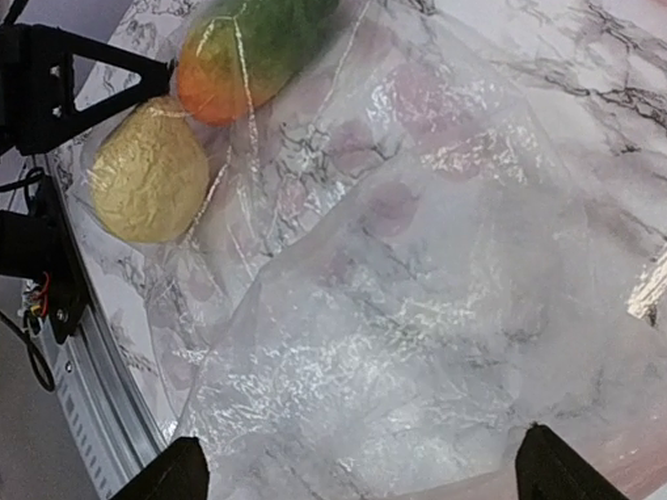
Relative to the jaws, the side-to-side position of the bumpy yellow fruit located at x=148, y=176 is 0.112 metres to the left.
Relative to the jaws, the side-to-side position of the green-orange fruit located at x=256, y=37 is 0.052 metres to the left.
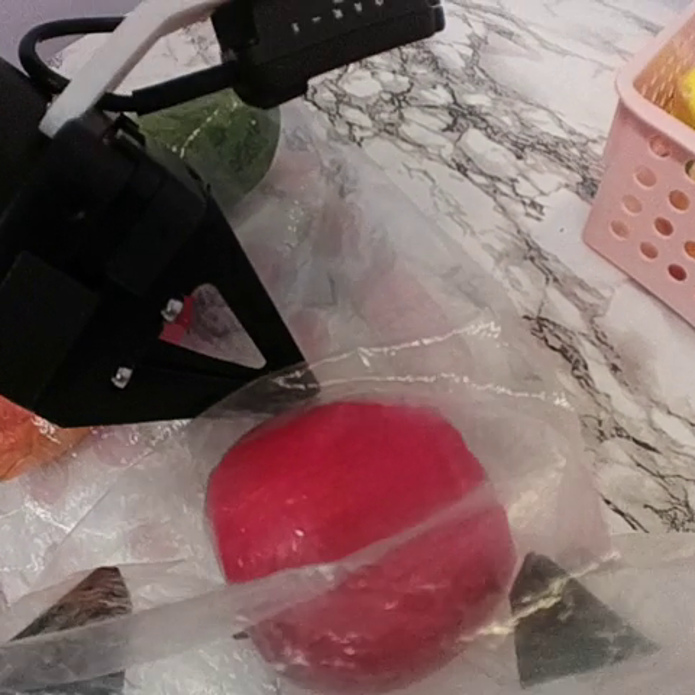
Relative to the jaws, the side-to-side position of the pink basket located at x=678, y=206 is 0.128 metres to the right.
